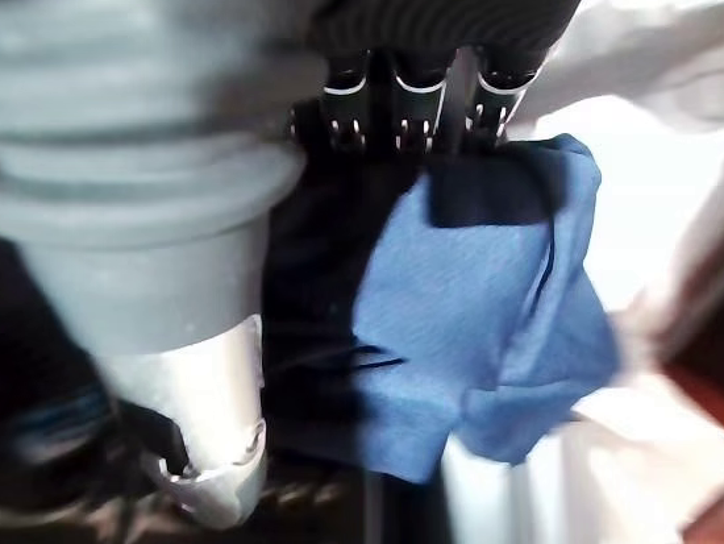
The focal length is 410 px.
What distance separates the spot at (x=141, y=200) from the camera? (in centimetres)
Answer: 5.5 cm
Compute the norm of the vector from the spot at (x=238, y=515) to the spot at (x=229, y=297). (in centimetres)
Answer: 5.9 cm
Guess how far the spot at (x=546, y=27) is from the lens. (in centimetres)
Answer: 7.1 cm
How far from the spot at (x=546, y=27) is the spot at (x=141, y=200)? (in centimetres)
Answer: 6.9 cm
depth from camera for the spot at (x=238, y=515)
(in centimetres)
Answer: 9.5 cm
